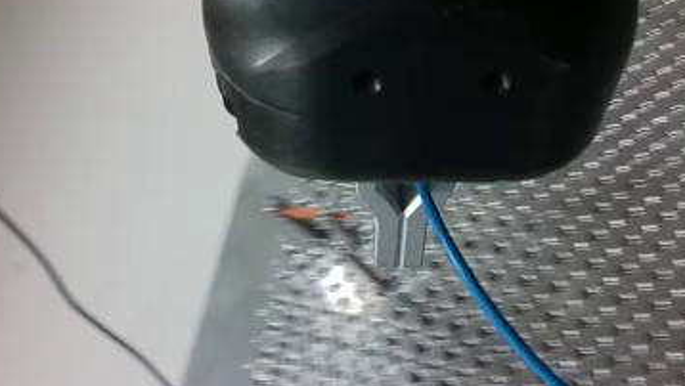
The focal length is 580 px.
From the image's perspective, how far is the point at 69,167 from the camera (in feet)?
1.767

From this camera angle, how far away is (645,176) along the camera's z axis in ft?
1.279

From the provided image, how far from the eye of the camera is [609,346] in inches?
13.94

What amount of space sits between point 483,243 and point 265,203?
17.0cm

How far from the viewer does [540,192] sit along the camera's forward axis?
403 millimetres

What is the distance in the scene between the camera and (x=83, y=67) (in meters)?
0.581

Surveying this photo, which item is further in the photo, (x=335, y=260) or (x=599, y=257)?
(x=335, y=260)

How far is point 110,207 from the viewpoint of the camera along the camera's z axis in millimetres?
511

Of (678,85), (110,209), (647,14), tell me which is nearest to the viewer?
(678,85)

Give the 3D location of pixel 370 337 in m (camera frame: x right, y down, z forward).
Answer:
(0.019, 0.100, 0.396)

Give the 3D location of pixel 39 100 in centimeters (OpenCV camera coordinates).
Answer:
(-29.5, -9.0, 57.9)

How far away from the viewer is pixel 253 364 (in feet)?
1.356

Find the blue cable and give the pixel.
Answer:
(488, 310)

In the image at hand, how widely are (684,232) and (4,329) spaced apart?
528 millimetres

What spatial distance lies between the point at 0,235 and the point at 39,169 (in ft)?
0.225

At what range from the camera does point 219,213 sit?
477 millimetres

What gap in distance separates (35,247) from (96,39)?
21.6cm

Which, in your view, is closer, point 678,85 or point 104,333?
point 678,85
